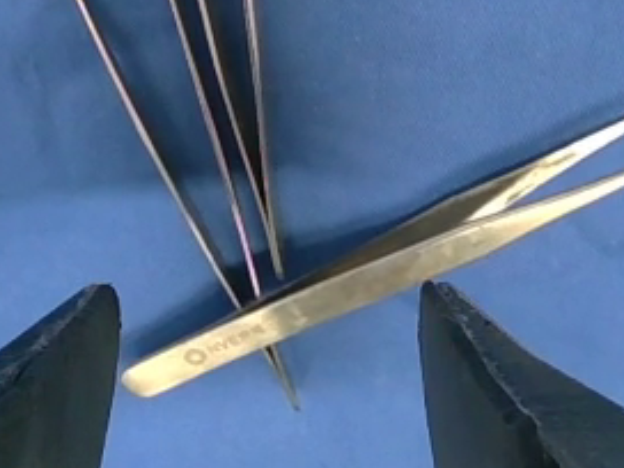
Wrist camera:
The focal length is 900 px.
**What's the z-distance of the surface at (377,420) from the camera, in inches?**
The surface at (377,420) sits about 8.8 in away.

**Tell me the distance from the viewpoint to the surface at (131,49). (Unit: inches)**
Around 6.3 in.

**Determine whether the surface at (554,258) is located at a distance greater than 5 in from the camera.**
Yes.

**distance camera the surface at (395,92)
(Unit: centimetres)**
It's 17.1 cm away.

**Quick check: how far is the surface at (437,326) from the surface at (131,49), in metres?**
approx 0.076 m

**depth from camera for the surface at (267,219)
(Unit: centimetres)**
The depth is 18.3 cm.

